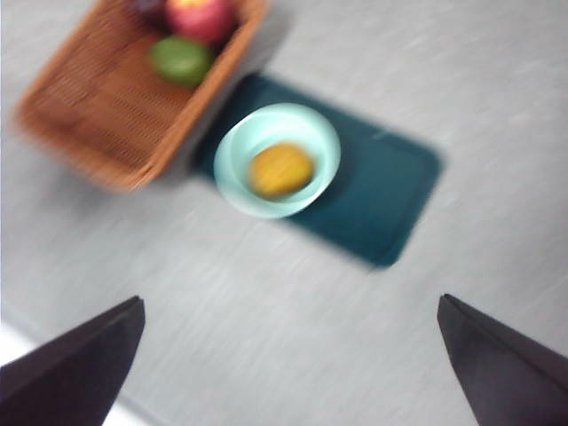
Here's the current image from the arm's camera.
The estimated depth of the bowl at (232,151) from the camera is 43 cm.
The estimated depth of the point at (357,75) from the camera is 50 cm.
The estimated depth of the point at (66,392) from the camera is 9 cm.
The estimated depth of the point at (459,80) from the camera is 49 cm.
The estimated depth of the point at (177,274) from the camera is 45 cm.
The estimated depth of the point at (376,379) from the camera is 40 cm.
